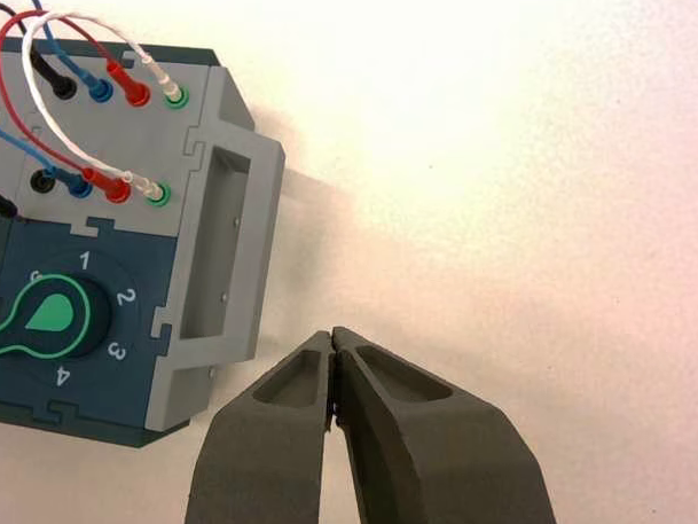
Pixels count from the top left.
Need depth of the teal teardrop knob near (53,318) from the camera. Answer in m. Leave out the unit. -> 0.225
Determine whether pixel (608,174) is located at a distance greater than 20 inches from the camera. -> Nope.
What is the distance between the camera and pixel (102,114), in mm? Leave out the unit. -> 262
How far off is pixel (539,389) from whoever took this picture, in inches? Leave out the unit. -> 12.3
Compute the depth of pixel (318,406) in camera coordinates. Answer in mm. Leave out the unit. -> 89
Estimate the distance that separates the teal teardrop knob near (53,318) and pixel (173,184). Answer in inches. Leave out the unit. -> 3.5
